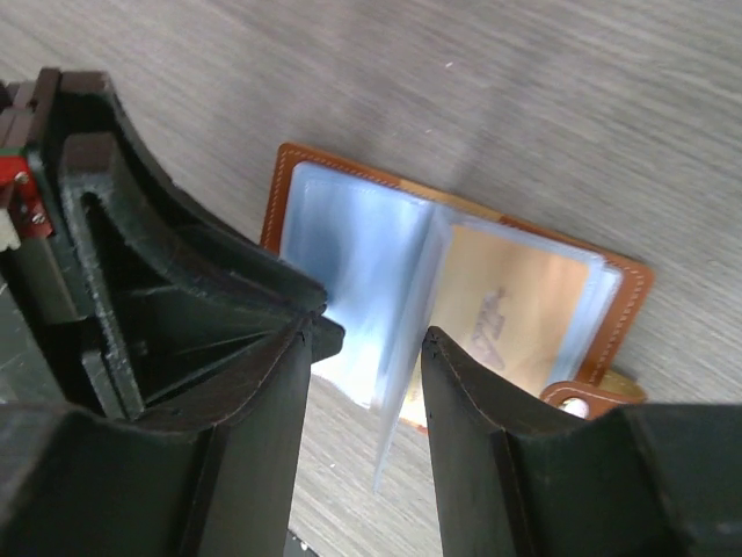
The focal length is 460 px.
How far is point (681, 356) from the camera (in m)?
0.162
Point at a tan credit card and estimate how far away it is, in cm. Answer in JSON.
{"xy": [508, 296], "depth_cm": 17.9}
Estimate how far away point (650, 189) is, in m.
0.156
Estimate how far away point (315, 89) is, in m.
0.198
